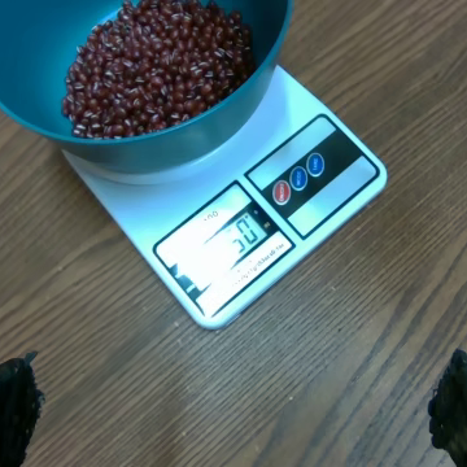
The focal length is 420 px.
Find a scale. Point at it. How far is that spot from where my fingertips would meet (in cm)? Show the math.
Where the fingertips would meet: pixel (240, 384), depth ≈ 9.5 cm
Scale: pixel (223, 218), depth ≈ 25.7 cm
Ahead = object depth - fingertip depth = 25.7 - 9.5 = 16.2 cm
Right of the fingertips ≈ -1.2 cm
Down from the fingertips ≈ -4.4 cm
Total distance = √(ahead² + right² + down²) = √(16.2² + (-1.2)² + (-4.4)²) = 16.8 cm
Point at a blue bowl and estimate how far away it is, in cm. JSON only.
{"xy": [27, 33], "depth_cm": 24.8}
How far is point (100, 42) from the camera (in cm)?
27.5
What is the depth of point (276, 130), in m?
0.272
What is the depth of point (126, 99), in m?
0.246
